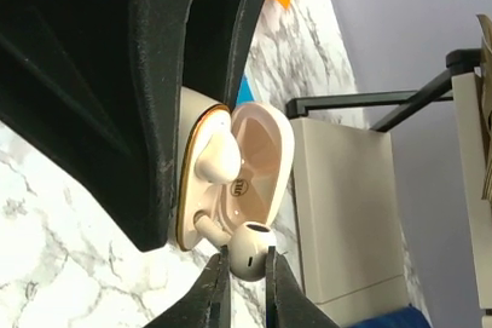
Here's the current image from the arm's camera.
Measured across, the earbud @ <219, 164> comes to 11 mm.
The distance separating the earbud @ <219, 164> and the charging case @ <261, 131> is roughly 19 mm.
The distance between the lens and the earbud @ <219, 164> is 135 mm.
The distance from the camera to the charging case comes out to 146 mm.
